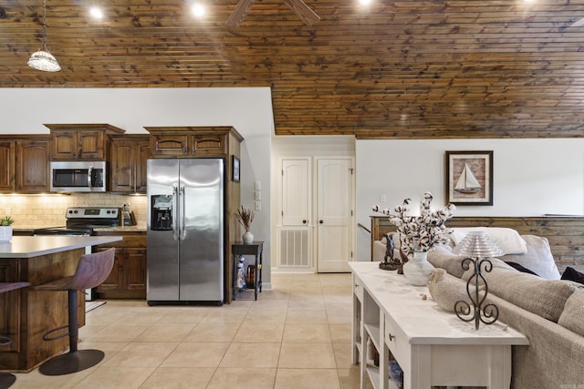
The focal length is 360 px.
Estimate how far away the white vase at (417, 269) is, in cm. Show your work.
Edges: (420, 251), (420, 286)
True size ≈ 20.3 cm
Size in pixels = 286 − 251 = 35 px
Depth = focal length × true size ÷ size in pixels = 360 × 20.3 ÷ 35 = 208.8 cm
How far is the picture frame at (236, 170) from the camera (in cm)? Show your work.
Edges: (236, 156), (236, 182)
True size ≈ 35.0 cm
Size in pixels = 182 − 156 = 26 px
Depth = focal length × true size ÷ size in pixels = 360 × 35.0 ÷ 26 = 484.6 cm
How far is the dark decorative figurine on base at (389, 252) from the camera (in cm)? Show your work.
Edges: (392, 233), (389, 270)
True size ≈ 27.3 cm
Size in pixels = √((392 − 389)² + (270 − 233)²) = 37 px
Depth = focal length × true size ÷ size in pixels = 360 × 27.3 ÷ 37 = 265.6 cm
